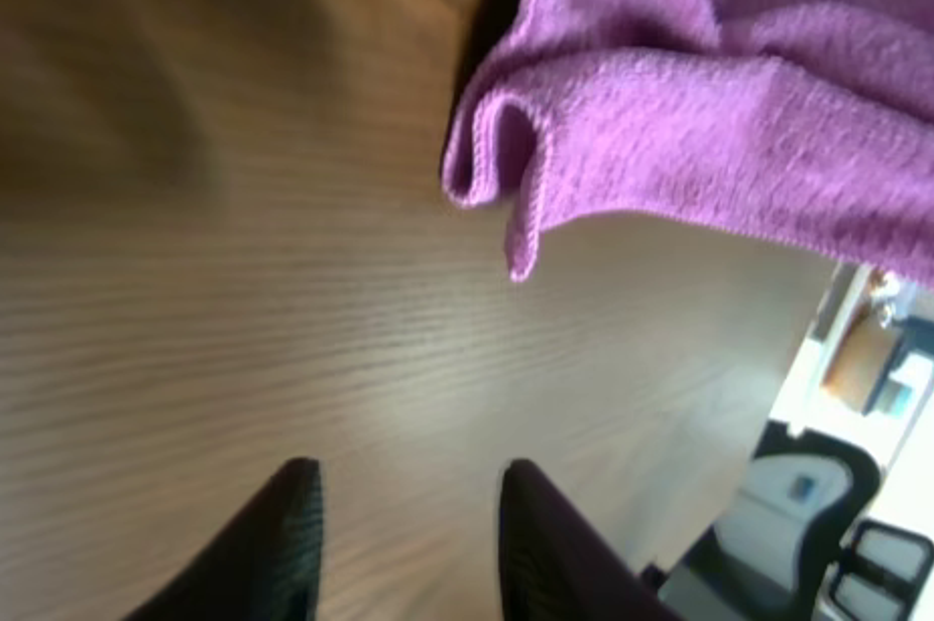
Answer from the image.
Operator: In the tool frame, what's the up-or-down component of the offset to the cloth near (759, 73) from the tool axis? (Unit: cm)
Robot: up: 3.2
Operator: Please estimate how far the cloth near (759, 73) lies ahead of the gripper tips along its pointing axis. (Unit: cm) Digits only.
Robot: 15.5
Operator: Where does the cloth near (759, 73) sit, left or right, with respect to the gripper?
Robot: right
